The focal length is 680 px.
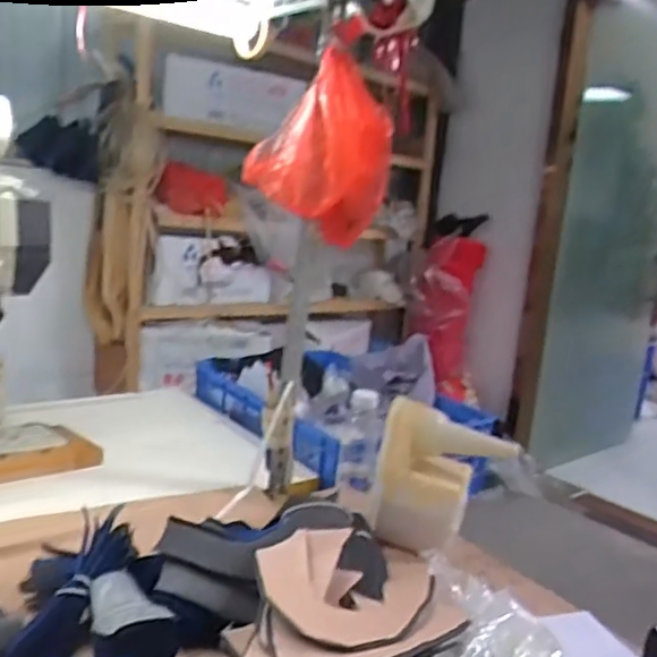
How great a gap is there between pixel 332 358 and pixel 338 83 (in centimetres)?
85.8

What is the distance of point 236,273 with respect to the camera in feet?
8.167

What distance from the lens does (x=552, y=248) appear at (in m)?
2.822

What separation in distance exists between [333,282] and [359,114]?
6.520 feet

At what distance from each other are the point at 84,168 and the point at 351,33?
1.519 metres

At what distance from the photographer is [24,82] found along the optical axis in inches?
89.25

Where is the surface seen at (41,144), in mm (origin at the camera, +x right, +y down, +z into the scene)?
(-940, -602, 2237)

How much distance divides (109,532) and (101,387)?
168.9 cm

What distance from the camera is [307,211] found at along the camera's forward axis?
966mm

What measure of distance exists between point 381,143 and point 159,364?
61.51 inches

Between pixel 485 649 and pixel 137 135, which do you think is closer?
pixel 485 649

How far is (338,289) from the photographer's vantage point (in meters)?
2.948

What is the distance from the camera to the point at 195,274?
2.363 metres

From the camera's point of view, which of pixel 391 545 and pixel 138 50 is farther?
pixel 138 50

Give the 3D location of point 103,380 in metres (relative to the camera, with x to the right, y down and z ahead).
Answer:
(-0.786, 0.180, 2.390)

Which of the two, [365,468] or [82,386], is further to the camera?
[82,386]

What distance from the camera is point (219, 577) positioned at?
2.499 ft

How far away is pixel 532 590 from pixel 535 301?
2.009 metres

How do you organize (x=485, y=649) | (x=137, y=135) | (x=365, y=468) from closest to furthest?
(x=485, y=649), (x=365, y=468), (x=137, y=135)

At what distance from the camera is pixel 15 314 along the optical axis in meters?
2.106

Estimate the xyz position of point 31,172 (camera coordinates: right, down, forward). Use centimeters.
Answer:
(-96.0, -50.3, 220.8)

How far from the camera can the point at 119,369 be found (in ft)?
7.598

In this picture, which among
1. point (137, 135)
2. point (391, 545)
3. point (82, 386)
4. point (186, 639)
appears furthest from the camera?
point (82, 386)
